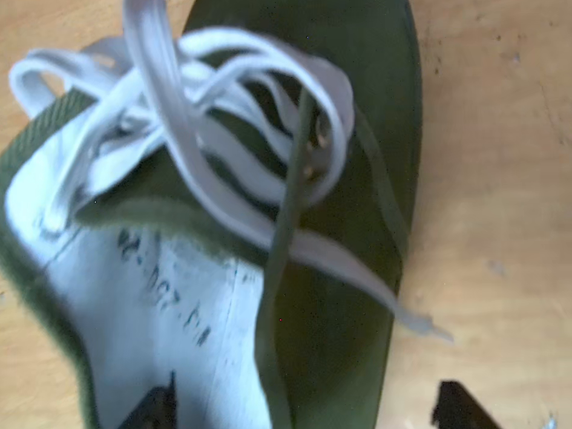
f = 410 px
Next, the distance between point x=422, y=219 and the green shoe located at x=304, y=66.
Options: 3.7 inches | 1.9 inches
3.7 inches
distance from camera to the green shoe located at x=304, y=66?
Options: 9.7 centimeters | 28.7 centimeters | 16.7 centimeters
9.7 centimeters
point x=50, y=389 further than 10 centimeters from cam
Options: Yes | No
Yes
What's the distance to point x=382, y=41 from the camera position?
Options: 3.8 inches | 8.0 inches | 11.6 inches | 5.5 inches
5.5 inches
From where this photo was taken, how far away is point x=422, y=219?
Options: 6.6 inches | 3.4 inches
6.6 inches
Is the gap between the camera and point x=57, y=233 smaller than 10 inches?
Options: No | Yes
Yes
